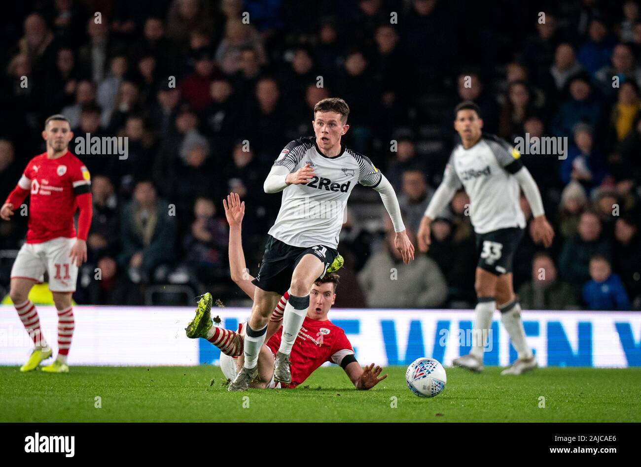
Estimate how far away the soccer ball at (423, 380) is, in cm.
656.2
